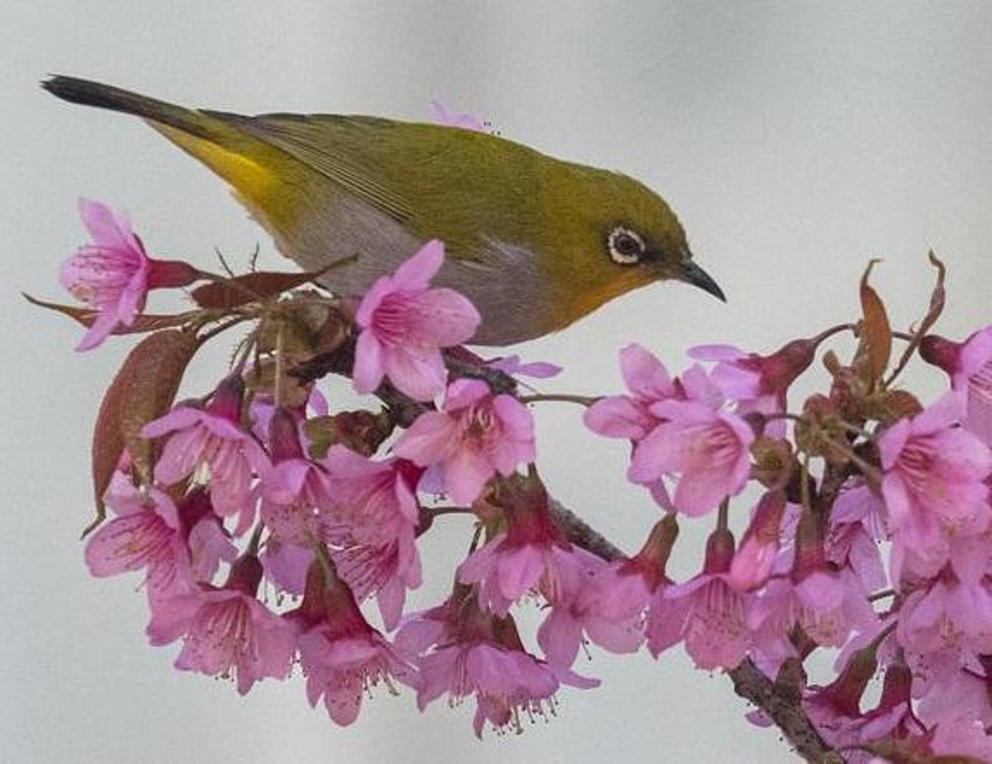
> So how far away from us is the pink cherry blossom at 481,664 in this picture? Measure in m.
Roughly 0.339 meters
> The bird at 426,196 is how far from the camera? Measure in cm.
Roughly 42.5 centimeters
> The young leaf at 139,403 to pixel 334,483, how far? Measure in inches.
Roughly 1.1 inches
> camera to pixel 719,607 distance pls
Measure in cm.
Roughly 32.6 centimeters
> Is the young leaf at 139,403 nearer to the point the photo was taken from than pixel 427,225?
Yes
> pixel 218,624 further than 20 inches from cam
No
